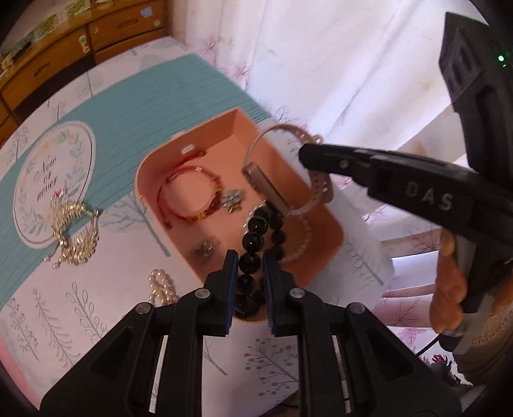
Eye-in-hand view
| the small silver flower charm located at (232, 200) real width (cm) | 2 |
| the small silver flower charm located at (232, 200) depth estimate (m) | 0.20 |
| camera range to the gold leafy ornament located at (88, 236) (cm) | 16 |
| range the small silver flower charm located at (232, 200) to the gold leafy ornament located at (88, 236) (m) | 0.17 |
